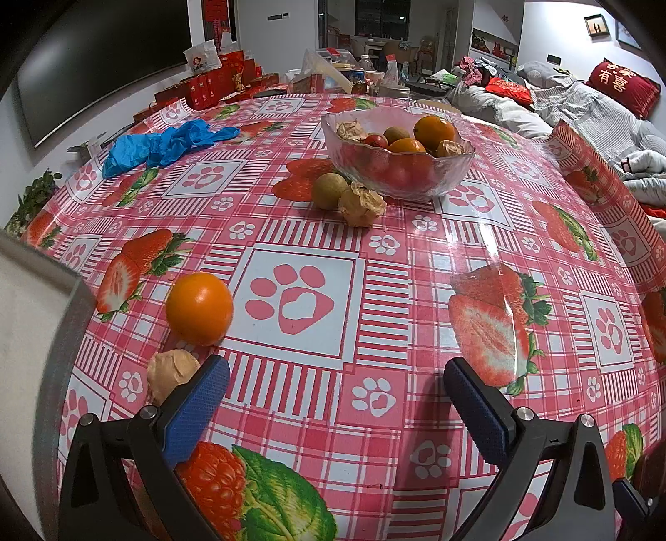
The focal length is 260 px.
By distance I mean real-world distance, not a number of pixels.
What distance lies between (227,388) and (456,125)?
45.1cm

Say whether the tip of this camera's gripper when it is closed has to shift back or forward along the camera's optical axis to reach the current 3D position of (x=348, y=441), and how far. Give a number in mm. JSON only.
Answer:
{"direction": "back", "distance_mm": 36}

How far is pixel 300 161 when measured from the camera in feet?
0.75

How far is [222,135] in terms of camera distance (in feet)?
0.93

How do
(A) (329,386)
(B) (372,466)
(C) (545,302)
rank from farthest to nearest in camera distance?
(C) (545,302)
(A) (329,386)
(B) (372,466)

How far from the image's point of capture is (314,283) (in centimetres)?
14.3

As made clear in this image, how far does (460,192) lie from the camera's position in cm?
20.2

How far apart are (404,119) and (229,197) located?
7.30 inches

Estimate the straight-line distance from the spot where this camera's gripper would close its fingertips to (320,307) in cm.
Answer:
2.4

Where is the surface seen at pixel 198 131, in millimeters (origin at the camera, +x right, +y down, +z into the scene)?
(-194, -217, 278)

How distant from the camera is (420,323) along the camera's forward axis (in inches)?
5.05

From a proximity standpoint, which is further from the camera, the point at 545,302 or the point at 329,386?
the point at 545,302

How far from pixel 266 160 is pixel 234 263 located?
138 millimetres

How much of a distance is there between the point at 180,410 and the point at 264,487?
5.1 centimetres

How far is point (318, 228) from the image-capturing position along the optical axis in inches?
6.68

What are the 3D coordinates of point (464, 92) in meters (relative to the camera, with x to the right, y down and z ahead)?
(1.130, -1.679, 1.561)

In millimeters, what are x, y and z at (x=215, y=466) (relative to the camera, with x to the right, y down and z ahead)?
(-53, 81, 84)

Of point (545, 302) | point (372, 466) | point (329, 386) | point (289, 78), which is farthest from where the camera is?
point (289, 78)

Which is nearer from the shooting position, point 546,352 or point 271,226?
point 546,352

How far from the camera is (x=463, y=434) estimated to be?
0.09 m

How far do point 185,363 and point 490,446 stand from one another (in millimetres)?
123

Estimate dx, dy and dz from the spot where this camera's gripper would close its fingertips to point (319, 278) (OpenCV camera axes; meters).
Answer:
(-0.008, -0.038, 0.014)

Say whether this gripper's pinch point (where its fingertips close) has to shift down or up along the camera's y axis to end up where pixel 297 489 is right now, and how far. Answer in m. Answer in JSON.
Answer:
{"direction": "down", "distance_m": 0.050}

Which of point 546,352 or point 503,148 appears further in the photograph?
point 503,148

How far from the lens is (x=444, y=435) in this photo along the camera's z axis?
0.09 meters

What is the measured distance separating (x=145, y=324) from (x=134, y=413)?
5.5 cm

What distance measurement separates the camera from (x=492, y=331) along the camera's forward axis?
0.12 meters
